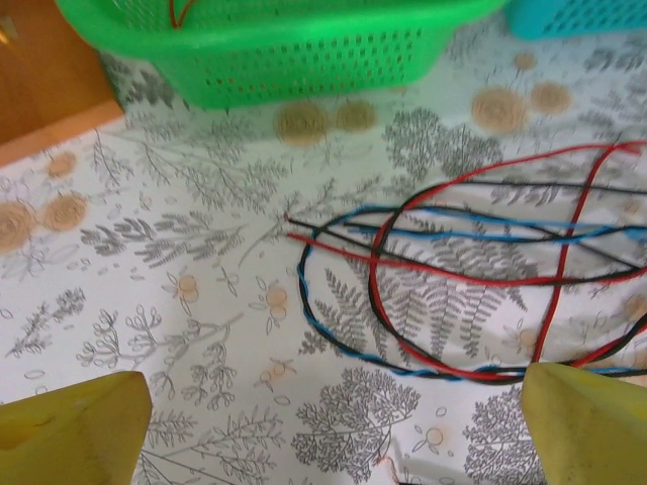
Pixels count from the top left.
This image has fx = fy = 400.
Which direction in the image, down or up, should the floral cloth at (149, 260) be moved toward the blue basket at (533, 19)?
(1) down (2) up
Answer:
2
The blue basket at (533, 19) is fixed in place; which horizontal direction should the green basket at (209, 68) be shifted to reach it?
(1) left (2) right
Answer:
2
Is the floral cloth at (149, 260) right of the claw?
(1) No (2) Yes
Answer:
1
The floral cloth at (149, 260) stays where it is. Does the green basket at (209, 68) need to move up or down in the image to get there?
(1) up (2) down
Answer:
2
Would the gripper's fingertips be short of the green basket at (209, 68) after a 100 millimetres push forward?
(1) No (2) Yes
Answer:
2
